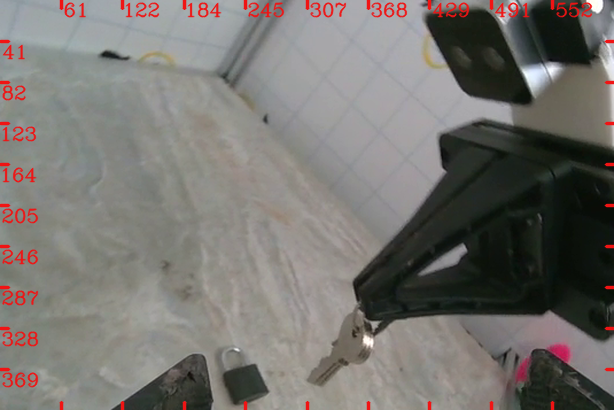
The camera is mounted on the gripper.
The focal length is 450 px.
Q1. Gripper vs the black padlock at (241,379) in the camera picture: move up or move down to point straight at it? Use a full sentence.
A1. In my own camera frame, to point at the black padlock at (241,379) I have to go down.

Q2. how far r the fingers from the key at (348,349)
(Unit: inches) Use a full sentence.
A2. The distance separating the key at (348,349) from the fingertips is 3.2 inches.

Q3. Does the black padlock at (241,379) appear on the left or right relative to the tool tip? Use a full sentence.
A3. To reach the black padlock at (241,379), the hand has to go left.

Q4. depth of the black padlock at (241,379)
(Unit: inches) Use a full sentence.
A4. The distance from the camera to the black padlock at (241,379) is 14.8 inches.

